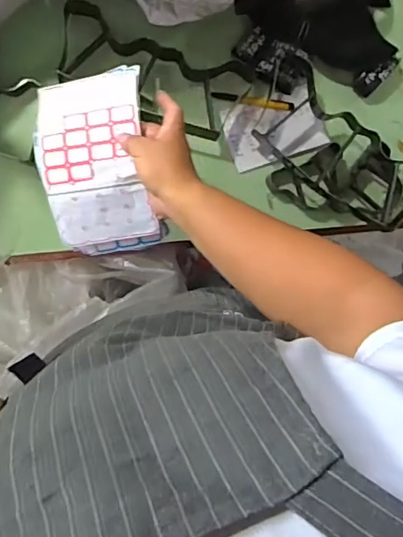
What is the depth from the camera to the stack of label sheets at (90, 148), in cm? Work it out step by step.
Edge pixels: (81, 78), (111, 253)
Real size across the view ≈ 21.0 cm
Apparent size = √((111 − 81)² + (253 − 78)²) = 178 px
Focal length ≈ 510 px
Depth = focal length × real size / apparent size = 510 × 21.0 / 178 = 60.2 cm
